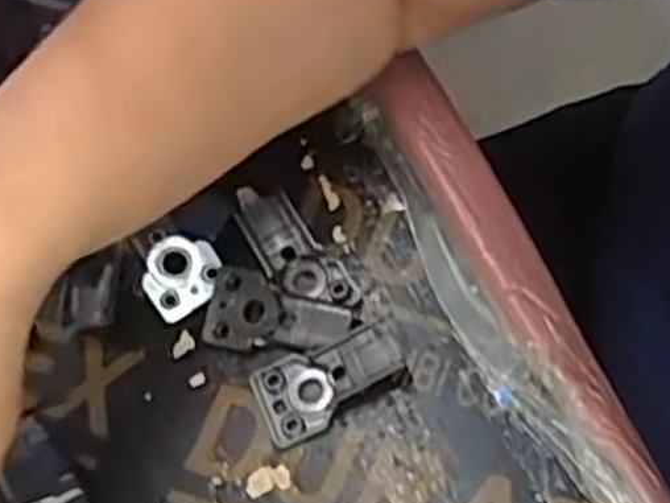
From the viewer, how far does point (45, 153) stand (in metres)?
0.312

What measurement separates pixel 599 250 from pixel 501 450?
0.169 m

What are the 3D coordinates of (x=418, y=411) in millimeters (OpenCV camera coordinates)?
(34, 64, 379)

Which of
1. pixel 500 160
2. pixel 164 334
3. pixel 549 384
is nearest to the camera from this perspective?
pixel 549 384

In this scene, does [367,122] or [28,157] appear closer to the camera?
[28,157]

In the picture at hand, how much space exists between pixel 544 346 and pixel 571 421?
0.032 meters

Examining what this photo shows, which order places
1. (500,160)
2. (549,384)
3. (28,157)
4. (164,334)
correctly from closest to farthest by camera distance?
(28,157), (549,384), (164,334), (500,160)

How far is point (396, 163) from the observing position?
0.425 m

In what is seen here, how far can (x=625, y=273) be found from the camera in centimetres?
47.2

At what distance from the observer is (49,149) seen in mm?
312

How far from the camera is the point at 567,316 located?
0.387 m

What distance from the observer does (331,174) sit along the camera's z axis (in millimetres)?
429

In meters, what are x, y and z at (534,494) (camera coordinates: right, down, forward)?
(0.077, 0.093, 0.359)

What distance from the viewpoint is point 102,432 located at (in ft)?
1.310

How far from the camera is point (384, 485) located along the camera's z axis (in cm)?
36.9

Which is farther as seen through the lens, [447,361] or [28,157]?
[447,361]

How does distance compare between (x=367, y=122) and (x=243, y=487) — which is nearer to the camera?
(x=243, y=487)

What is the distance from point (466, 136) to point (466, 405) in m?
0.116

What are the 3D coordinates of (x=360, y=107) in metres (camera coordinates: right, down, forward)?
(0.012, -0.066, 0.436)

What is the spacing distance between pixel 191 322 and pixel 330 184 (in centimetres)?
8.5

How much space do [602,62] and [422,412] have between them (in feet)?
1.067

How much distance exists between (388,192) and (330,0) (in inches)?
3.60

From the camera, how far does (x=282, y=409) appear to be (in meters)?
0.386
